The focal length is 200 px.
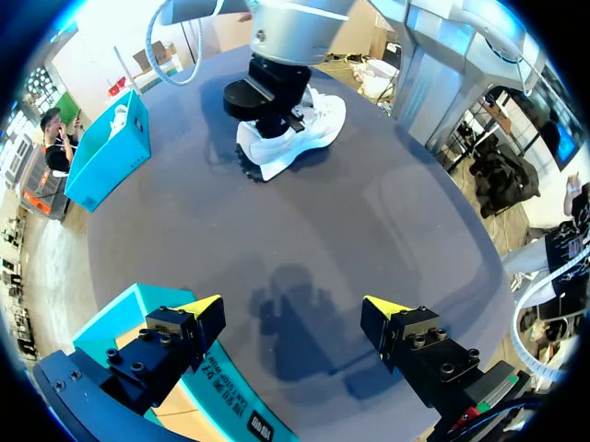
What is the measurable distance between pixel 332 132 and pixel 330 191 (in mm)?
142

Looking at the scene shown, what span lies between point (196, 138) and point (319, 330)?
0.522 metres

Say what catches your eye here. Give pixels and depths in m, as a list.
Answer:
- shoe (318, 128): 0.354 m

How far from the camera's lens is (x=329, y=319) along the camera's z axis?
0.939ft

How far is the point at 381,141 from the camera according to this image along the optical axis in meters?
0.413

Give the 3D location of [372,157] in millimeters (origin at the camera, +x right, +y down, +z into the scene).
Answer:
(178, -151, 394)

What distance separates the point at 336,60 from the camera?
1956 millimetres

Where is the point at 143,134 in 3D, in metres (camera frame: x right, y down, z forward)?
(-0.452, -0.272, 0.410)

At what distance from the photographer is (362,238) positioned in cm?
33.1

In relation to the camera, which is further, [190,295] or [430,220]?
[430,220]

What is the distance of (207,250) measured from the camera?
33.1 cm

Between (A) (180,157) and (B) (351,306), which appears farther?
(A) (180,157)

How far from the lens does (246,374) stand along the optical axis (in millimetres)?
252

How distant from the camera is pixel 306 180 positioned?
376 millimetres

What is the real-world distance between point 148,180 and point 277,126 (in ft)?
1.200

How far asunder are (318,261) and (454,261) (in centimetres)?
30.2

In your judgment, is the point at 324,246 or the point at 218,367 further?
the point at 324,246

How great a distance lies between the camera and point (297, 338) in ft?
0.907
